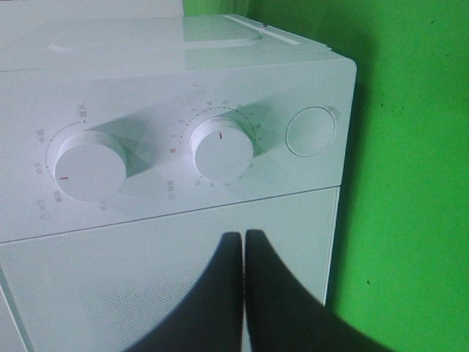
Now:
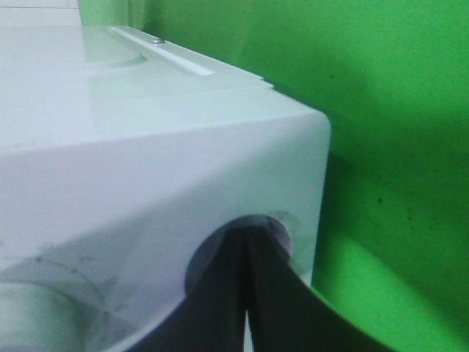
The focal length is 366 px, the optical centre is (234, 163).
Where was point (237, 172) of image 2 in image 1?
[311, 83]
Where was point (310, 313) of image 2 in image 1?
on the gripper
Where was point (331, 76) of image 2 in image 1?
[362, 44]
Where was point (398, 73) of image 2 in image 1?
[388, 41]
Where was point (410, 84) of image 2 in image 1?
[392, 46]
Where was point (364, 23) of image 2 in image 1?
[377, 17]
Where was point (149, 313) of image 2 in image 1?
[271, 142]
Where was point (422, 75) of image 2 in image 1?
[396, 41]
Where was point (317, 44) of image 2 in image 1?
[356, 27]
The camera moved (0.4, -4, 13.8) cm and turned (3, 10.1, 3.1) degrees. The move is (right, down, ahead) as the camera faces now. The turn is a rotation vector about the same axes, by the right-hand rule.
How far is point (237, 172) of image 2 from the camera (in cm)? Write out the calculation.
Match in image 1: (311, 83)
Lens distortion: small
With the camera's turn undone = (311, 83) rotated by (-3, -10.1, -3.1) degrees = (241, 102)
Parallax in y = 102 − 172 = -70 px
Pixels from centre = 102 − 163 = -61 px
Depth = (focal length × move down − pixels from centre × move ahead) / parallax = (366 × (-4) − (-61) × 13.8) / (-70) = (-1464 − (-841.8)) / (-70) = -622.2 / (-70) = 8.9 cm
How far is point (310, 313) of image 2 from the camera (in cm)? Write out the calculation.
Match in image 1: it moves with the camera, so can't triangulate
Depth ≈ 7.3 cm
